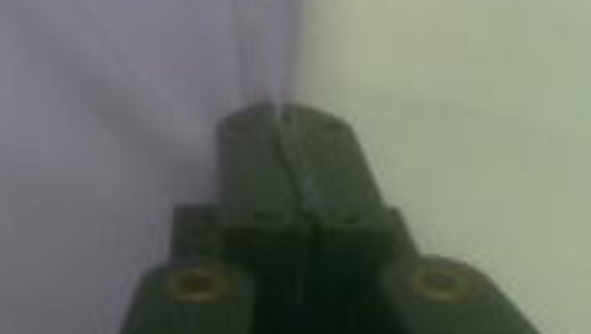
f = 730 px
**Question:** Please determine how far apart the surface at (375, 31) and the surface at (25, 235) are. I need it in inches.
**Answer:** 2.9

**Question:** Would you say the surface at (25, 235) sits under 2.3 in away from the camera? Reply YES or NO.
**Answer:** NO

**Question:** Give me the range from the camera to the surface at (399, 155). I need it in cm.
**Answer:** 13.4

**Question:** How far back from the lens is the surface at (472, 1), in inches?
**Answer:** 5.3

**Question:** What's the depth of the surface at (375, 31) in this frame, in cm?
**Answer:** 13.8

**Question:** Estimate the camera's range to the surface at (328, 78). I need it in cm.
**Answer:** 13.0

